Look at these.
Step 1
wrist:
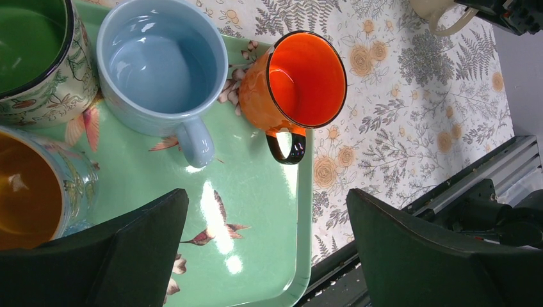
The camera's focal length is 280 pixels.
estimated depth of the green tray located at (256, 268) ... 0.318 metres
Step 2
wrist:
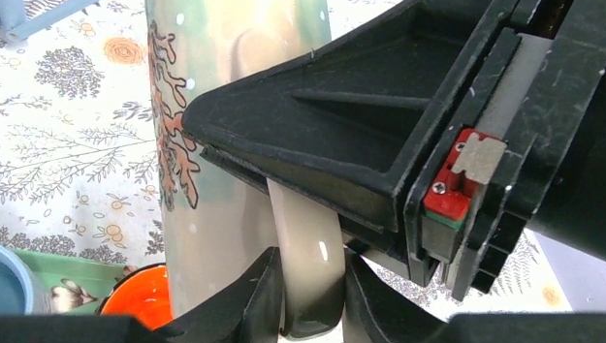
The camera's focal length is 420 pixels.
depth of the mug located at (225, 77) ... 0.139 metres
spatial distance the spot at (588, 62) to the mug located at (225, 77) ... 0.101 metres
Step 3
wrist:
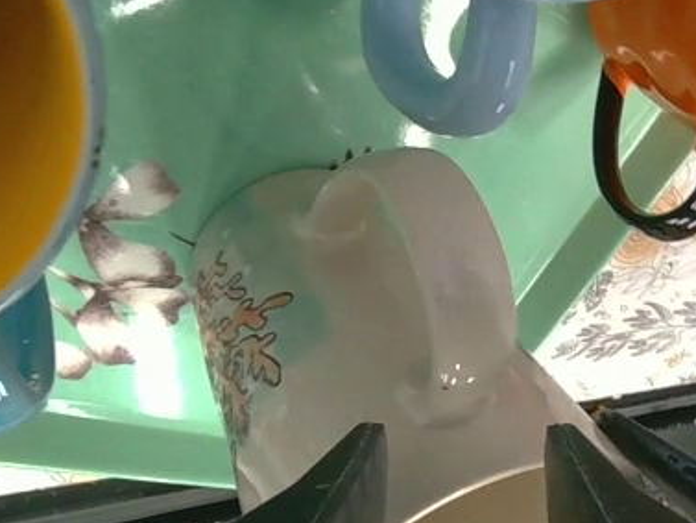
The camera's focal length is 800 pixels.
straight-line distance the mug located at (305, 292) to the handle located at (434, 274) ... 0.050 metres
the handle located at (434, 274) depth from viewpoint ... 0.162 metres
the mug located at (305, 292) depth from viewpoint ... 0.203 metres
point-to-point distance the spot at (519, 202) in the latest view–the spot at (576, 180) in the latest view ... 0.026 metres
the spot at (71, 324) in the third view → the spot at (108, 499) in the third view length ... 0.095 metres
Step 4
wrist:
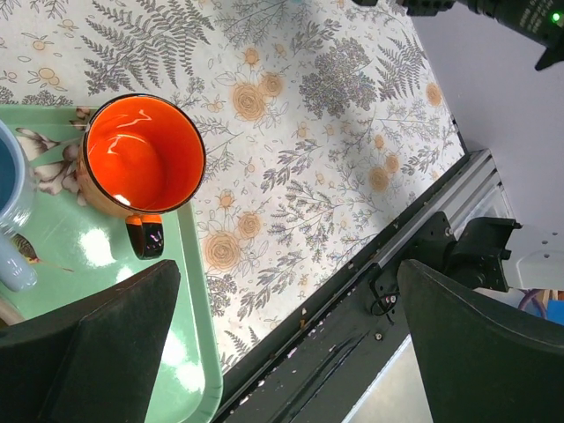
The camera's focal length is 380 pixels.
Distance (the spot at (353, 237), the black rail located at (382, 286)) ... 0.080 metres
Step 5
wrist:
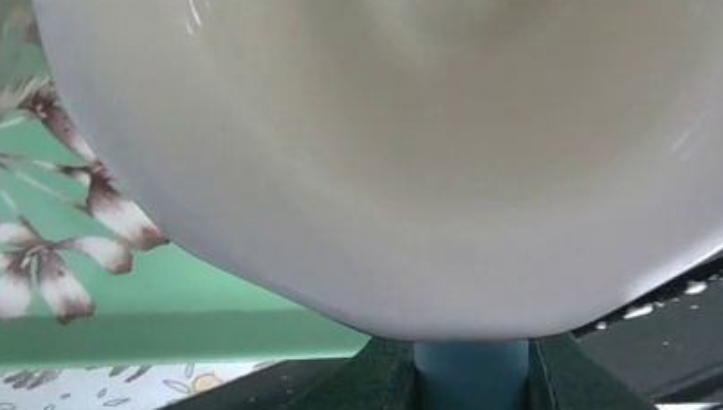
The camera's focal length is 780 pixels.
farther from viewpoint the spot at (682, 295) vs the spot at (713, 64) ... the spot at (682, 295)
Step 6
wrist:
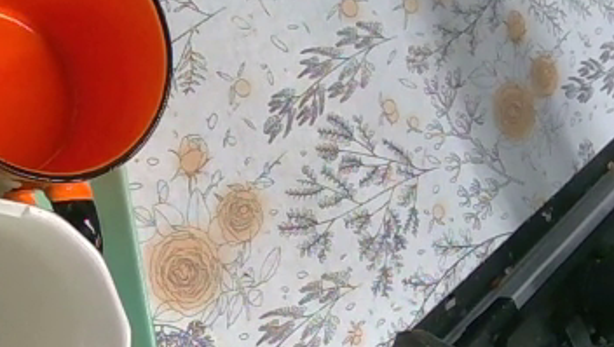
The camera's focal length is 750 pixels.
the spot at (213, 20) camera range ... 0.382 metres
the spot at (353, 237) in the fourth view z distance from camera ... 0.505 metres
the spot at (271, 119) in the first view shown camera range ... 0.265 metres
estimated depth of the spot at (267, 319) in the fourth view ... 0.421 metres
